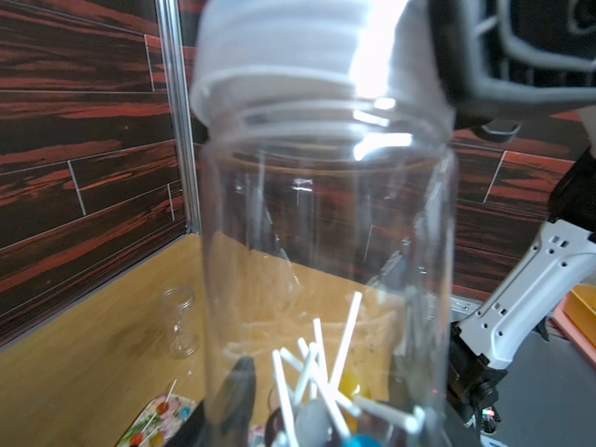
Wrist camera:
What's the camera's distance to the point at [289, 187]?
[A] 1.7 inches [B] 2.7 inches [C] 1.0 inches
B
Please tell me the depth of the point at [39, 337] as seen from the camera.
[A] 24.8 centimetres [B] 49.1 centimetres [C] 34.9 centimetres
B
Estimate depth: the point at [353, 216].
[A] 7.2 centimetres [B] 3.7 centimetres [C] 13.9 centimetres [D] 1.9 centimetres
A
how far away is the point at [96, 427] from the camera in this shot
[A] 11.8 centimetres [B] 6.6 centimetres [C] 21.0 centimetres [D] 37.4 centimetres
D
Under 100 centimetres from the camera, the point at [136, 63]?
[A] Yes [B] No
A
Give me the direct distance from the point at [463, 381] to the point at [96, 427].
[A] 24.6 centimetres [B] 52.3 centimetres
B
